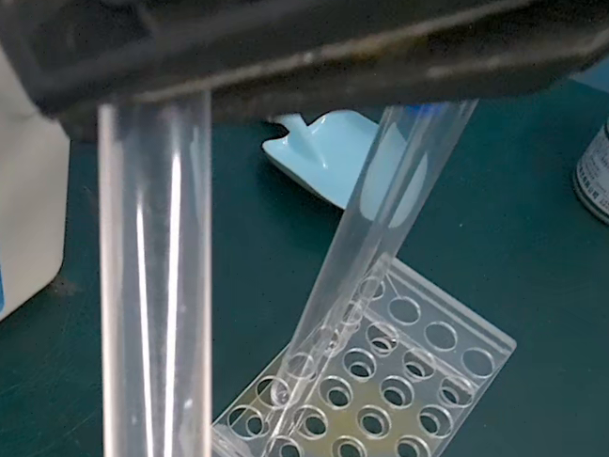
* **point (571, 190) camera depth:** 17 in
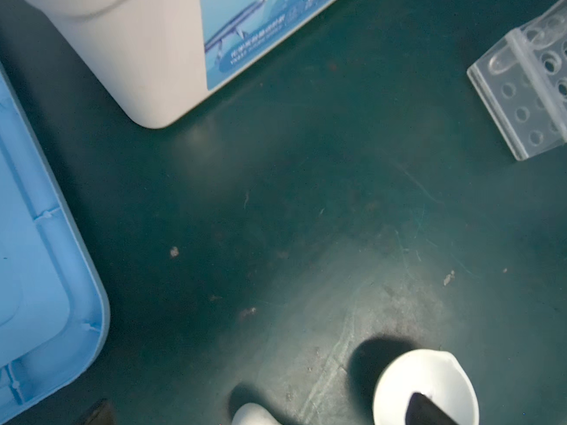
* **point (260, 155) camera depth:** 8 in
